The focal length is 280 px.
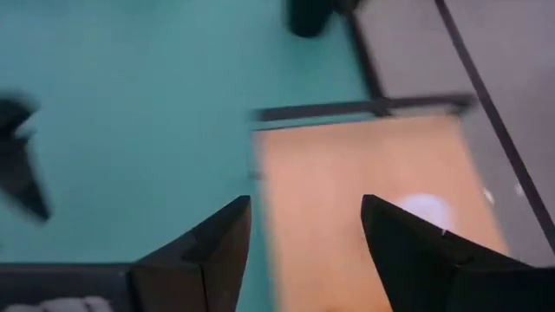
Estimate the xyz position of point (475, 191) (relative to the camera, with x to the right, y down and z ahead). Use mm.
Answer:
(175, 30, 248)

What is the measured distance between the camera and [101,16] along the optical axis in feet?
1.471

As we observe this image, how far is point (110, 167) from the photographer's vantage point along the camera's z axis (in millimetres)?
372

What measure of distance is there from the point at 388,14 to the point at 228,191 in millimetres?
1484

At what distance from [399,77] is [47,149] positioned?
1.353 metres

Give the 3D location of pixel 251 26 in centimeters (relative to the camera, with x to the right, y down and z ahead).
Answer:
(-4.6, -22.0, 47.0)

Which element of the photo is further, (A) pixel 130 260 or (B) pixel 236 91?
(B) pixel 236 91

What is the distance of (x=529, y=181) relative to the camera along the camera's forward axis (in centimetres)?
127.5

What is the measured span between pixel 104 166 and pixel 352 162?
1.059 ft

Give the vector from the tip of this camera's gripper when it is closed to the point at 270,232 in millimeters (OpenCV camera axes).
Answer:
(-17, 41, 113)

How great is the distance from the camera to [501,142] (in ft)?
4.369

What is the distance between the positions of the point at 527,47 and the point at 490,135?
61.9 centimetres

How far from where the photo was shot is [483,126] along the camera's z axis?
53.47 inches

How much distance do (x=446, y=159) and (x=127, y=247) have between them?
368 mm

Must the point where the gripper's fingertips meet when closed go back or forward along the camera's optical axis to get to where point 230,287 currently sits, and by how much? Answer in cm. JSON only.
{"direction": "back", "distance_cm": 3.2}

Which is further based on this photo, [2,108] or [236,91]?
[236,91]

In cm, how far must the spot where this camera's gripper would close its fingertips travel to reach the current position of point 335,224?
12.9

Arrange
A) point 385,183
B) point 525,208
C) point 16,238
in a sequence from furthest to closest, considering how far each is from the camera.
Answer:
point 525,208 → point 16,238 → point 385,183

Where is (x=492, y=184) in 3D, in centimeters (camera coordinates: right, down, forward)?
(96.3, 12.3, 126.0)

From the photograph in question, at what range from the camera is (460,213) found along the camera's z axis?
24.0 cm

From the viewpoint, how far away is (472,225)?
0.779 feet

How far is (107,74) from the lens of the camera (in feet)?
1.365

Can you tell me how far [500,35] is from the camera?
151.9cm

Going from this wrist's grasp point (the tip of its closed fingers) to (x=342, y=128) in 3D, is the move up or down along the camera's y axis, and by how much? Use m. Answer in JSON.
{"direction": "up", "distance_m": 0.045}

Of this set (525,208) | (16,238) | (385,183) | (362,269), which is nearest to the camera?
(362,269)

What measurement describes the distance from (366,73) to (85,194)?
44.7 cm

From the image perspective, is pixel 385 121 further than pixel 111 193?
No
